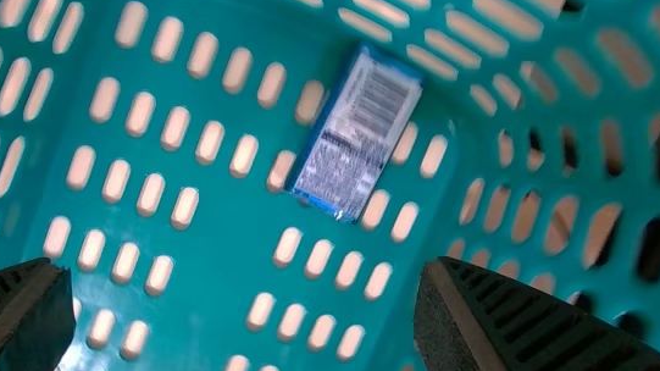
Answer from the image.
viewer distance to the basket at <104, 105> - 23 cm
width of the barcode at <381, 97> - 2 cm
